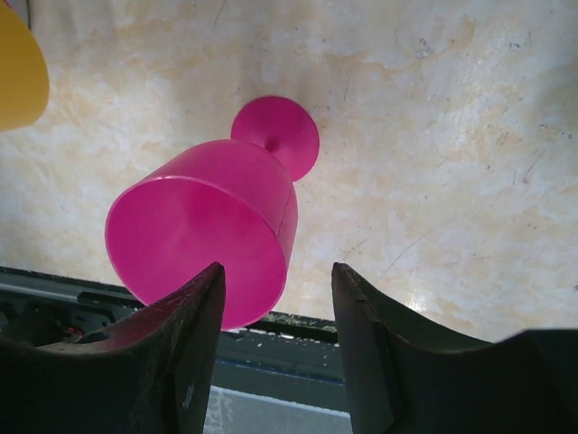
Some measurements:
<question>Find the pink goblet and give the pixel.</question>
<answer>(203, 240)</answer>
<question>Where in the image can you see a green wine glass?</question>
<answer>Not visible</answer>
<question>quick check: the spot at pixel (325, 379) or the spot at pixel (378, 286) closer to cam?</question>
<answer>The spot at pixel (378, 286)</answer>
